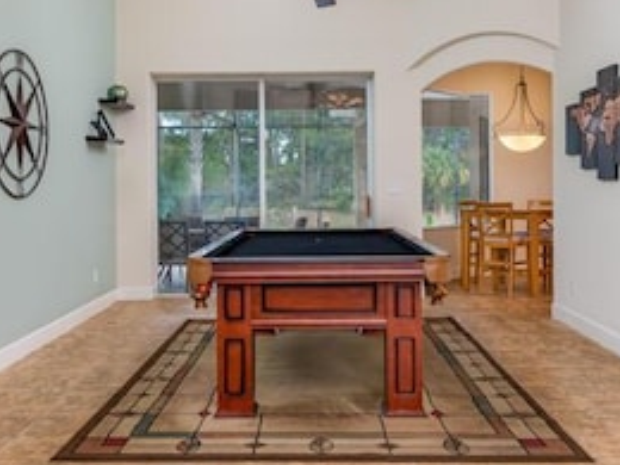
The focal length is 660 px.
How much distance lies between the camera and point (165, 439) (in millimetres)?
3256

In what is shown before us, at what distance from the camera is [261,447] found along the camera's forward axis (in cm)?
317

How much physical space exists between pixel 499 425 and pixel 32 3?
427 centimetres

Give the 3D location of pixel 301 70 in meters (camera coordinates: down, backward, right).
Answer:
(-1.73, -6.83, -0.10)

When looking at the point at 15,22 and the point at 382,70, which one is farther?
the point at 382,70

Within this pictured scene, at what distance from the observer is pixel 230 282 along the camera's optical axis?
3399 mm

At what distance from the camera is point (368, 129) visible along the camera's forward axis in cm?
720

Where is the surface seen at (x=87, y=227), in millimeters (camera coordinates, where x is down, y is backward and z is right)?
(-64, -6026, -2058)

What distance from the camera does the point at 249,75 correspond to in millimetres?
6908

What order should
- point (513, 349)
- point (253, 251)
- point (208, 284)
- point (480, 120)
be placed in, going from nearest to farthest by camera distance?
1. point (208, 284)
2. point (253, 251)
3. point (513, 349)
4. point (480, 120)

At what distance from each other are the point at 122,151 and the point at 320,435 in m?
4.52

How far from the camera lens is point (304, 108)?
23.9ft

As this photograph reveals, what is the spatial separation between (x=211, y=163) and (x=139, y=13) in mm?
1773

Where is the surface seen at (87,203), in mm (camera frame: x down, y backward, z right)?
(-283, -6032, -2066)

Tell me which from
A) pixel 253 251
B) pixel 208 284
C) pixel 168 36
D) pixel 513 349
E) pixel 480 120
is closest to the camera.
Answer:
pixel 208 284

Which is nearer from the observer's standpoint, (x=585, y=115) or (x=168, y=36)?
(x=585, y=115)

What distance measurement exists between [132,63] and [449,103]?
175 inches

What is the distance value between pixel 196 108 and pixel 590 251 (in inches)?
169

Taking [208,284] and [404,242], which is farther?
[404,242]

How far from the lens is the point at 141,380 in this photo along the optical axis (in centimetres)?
422

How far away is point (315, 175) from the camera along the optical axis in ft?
24.2

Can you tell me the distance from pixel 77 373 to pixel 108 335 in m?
1.06

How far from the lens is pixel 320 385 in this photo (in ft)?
13.6
